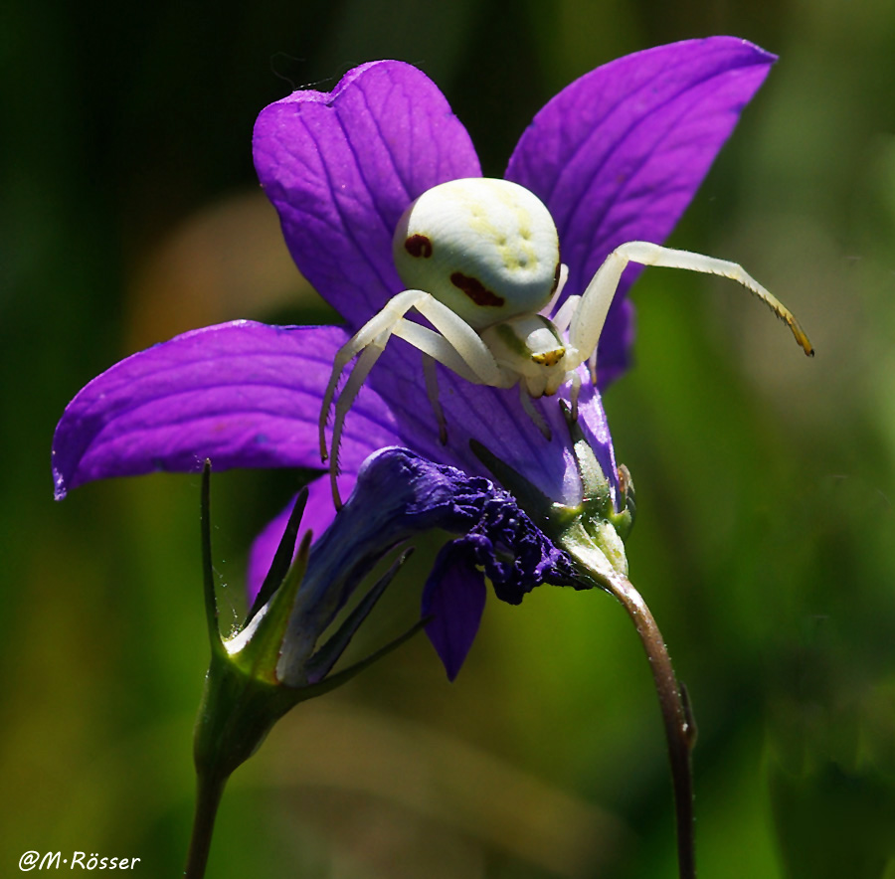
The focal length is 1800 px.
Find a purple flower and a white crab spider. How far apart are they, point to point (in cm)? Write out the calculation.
Purple flower: pixel (346, 256), depth ~ 6.7 cm
White crab spider: pixel (498, 300), depth ~ 6.5 cm
Offset in the image plane ~ 0.6 cm
Depth offset = 6.7 - 6.5 = 0.2 cm
Straight-line distance = sqrt(offset in the image plane**2 + depth offset**2) = sqrt(0.6**2 + 0.2**2) = 0.6 cm
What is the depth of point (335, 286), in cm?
6.7
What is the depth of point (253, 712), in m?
0.059
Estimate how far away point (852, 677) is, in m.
0.074
